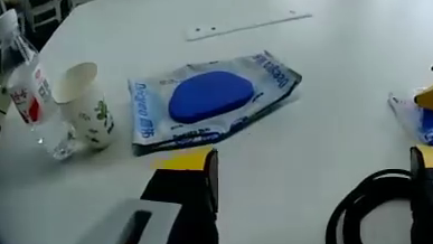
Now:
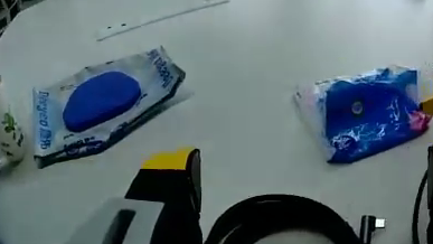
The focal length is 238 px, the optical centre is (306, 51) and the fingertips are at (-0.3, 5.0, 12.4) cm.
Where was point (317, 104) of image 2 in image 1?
[414, 107]
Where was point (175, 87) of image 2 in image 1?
[291, 89]
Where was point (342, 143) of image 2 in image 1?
[431, 137]
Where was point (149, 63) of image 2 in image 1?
[257, 66]
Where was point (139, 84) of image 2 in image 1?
[252, 84]
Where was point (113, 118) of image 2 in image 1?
[228, 112]
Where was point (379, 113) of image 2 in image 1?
out of view
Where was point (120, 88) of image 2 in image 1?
[231, 86]
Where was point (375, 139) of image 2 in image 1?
out of view
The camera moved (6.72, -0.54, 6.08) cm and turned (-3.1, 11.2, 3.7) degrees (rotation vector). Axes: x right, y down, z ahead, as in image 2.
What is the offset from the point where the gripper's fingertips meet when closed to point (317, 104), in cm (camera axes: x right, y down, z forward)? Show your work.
Same point in image 1: (414, 107)
Lens distortion: too large to triangulate
Depth ≈ 21.3 cm
Right of the camera = (x - centre x) × depth / focal length = (317 - 306) × 21.3 / 238 = 1.0 cm
Down from the camera = (y - centre y) × depth / focal length = (104 - 51) × 21.3 / 238 = 4.7 cm
Offset = (right, down, depth) - fingertips = (1.0, 4.7, 21.3) - (-0.3, 5.0, 12.4) = (1.3, -0.3, 8.9) cm
Between the fingers? no
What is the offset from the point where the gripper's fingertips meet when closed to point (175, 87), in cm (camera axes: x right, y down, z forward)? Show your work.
Same point in image 1: (291, 89)
Lens distortion: too large to triangulate
Depth ≈ 22.3 cm
Right of the camera ≈ -14.0 cm
Down from the camera ≈ 3.8 cm
Offset = (right, down, depth) - fingertips = (-14.0, 3.8, 22.3) - (-0.3, 5.0, 12.4) = (-13.7, -1.2, 9.9) cm
Between the fingers? no
